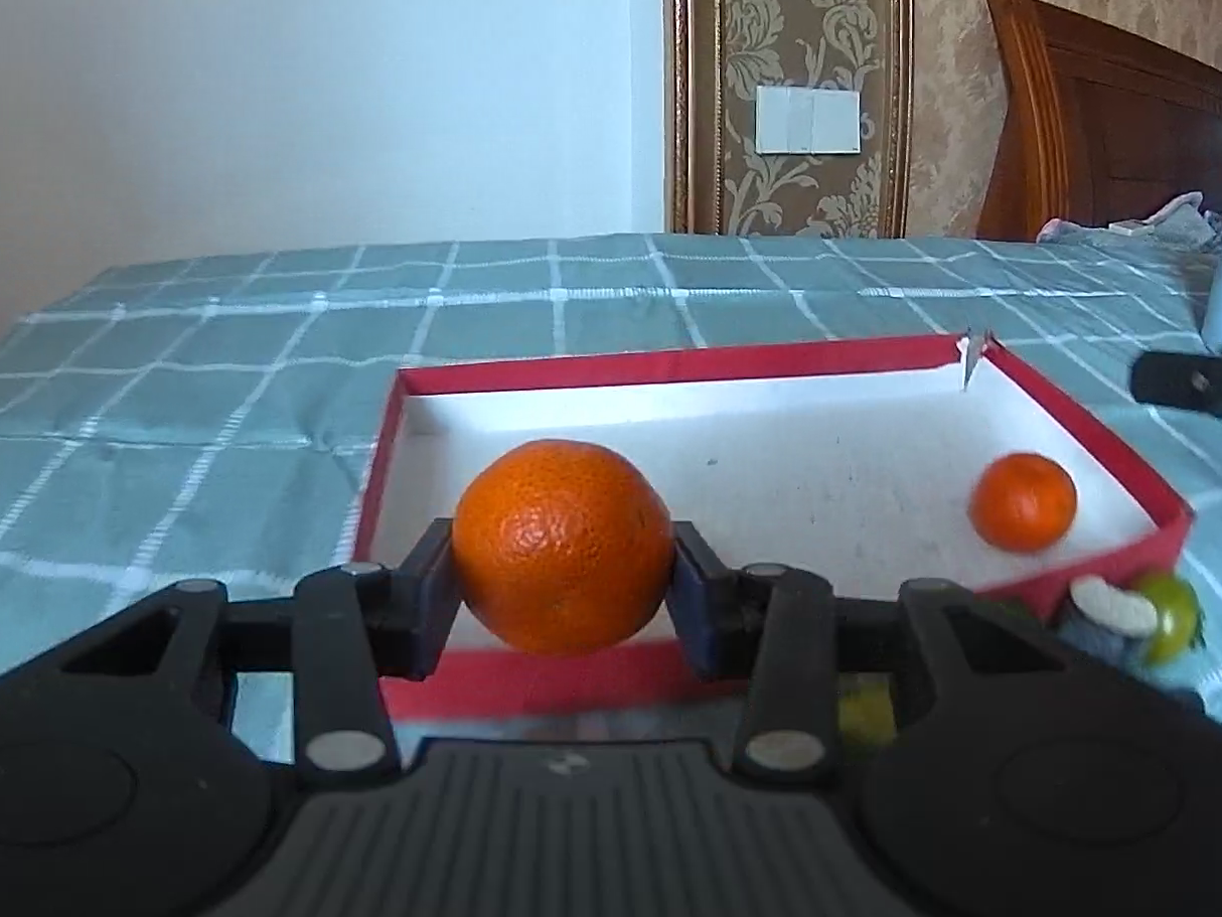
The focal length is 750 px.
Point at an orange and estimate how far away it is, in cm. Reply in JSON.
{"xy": [562, 531], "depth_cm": 12.3}
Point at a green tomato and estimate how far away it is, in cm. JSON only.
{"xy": [1177, 604], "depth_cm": 18.1}
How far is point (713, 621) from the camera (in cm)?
10.3
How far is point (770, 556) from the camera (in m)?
0.27
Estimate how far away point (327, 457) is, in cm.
34.5
